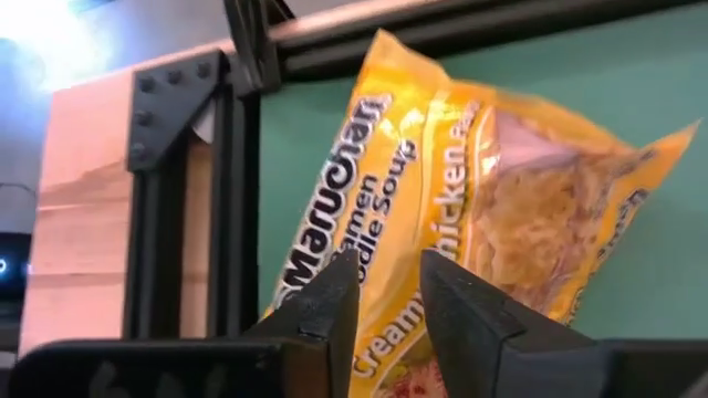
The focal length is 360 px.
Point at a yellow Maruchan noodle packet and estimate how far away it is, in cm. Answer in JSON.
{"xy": [476, 166], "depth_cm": 12.0}
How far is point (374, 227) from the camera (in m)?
0.131
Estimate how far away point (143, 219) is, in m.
0.200
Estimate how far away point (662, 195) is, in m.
0.138
